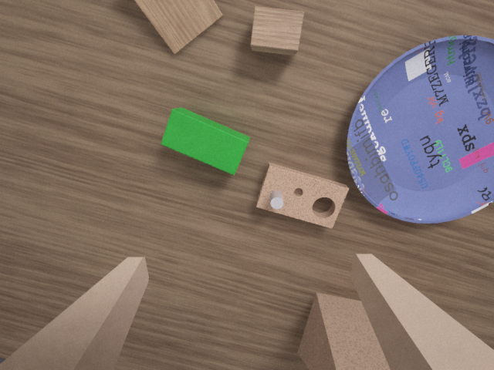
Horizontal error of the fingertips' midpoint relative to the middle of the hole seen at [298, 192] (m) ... 0.05
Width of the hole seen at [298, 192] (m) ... 0.01
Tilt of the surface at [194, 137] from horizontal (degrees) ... 0
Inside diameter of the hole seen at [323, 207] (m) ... 0.02
